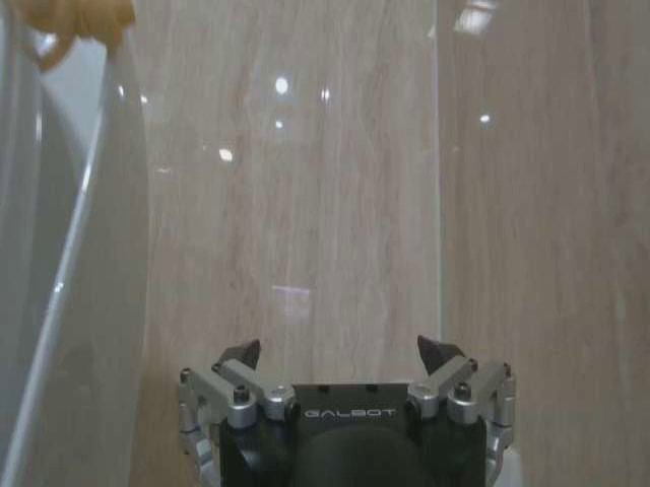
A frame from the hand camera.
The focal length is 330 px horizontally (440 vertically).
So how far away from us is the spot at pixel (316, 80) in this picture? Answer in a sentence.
The camera sees the spot at pixel (316, 80) at a depth of 21.3 in.
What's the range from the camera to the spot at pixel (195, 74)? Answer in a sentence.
From the lens, the spot at pixel (195, 74) is about 20.1 in away.
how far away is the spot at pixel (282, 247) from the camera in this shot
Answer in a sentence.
In camera coordinates, the spot at pixel (282, 247) has a depth of 20.4 in.
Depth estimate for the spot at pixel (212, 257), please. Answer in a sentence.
From the viewpoint of this photo, the spot at pixel (212, 257) is 20.7 in away.
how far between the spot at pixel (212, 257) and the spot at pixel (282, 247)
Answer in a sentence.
The spot at pixel (212, 257) and the spot at pixel (282, 247) are 4.5 in apart.
